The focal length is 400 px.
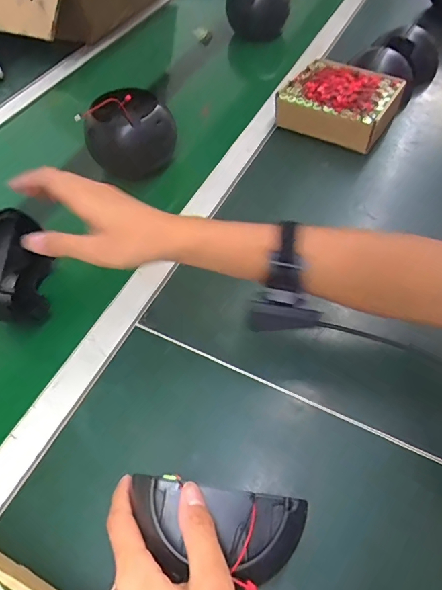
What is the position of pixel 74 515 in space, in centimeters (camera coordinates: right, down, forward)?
(-12.9, 19.4, 35.2)

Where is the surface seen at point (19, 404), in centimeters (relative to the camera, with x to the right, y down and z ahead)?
(-26.3, 14.4, 52.2)

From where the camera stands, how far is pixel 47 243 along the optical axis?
0.358m

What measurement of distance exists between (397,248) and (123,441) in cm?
30.5

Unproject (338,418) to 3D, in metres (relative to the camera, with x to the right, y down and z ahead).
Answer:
(0.116, 0.122, 0.392)

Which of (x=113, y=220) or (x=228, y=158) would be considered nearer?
(x=113, y=220)

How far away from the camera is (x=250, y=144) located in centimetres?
63.0

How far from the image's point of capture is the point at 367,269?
1.099 feet

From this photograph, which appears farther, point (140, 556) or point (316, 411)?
point (316, 411)

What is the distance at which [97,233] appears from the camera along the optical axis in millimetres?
361

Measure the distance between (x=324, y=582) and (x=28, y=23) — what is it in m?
1.048

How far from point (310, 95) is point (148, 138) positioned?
26.7 cm

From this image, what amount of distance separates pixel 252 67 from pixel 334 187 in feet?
1.479

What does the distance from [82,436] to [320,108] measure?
567mm

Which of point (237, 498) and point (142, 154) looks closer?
point (237, 498)

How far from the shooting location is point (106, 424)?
395 millimetres

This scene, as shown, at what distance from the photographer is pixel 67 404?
1.357 feet

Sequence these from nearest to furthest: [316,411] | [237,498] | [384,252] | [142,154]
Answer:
[237,498], [384,252], [316,411], [142,154]

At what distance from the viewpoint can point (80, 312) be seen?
50.8 centimetres

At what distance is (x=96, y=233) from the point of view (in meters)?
0.361

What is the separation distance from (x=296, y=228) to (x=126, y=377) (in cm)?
23.2

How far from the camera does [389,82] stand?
63.8 cm

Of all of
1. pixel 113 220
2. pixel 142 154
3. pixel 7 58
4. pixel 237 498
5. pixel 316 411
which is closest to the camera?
pixel 237 498
